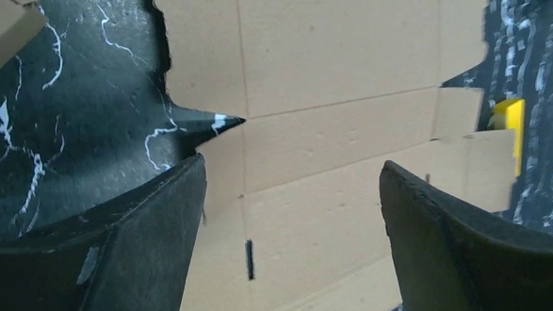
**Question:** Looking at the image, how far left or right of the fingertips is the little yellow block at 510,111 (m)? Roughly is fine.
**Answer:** right by 0.21 metres

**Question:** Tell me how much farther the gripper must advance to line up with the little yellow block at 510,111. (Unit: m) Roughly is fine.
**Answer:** 0.16 metres

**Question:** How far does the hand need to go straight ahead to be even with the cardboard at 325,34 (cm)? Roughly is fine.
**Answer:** 11 centimetres

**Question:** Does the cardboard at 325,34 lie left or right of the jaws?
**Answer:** right

